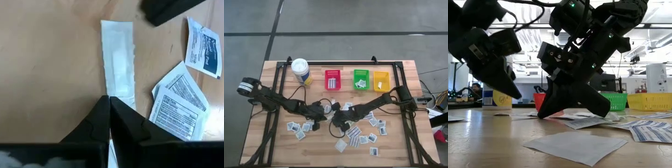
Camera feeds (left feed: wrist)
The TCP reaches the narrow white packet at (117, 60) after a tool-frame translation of 0.3cm right, 2.4cm up and 1.9cm forward.
